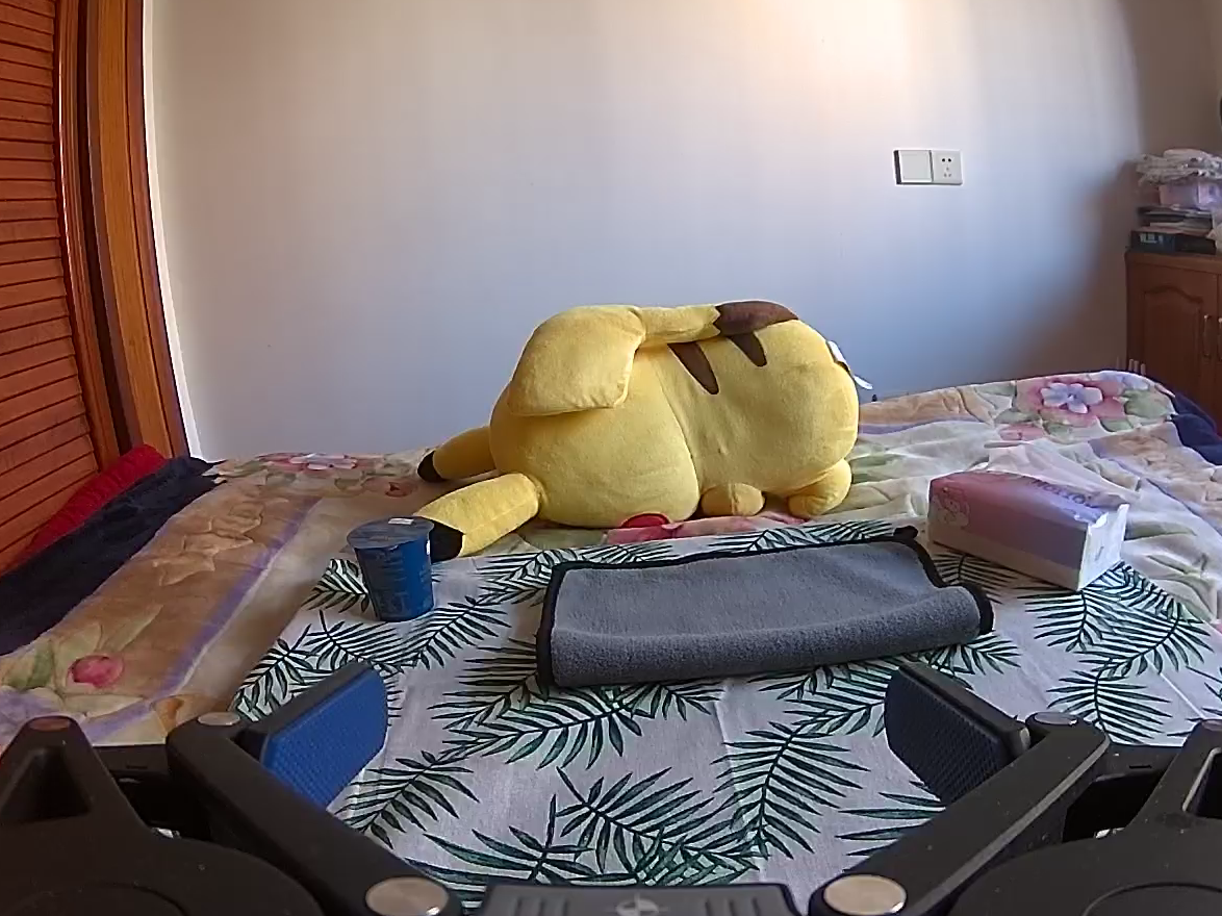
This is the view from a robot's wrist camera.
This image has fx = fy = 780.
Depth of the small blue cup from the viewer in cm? Approximately 55.9 centimeters.
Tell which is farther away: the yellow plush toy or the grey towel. The yellow plush toy.
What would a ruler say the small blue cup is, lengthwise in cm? Approximately 8.0 centimeters.
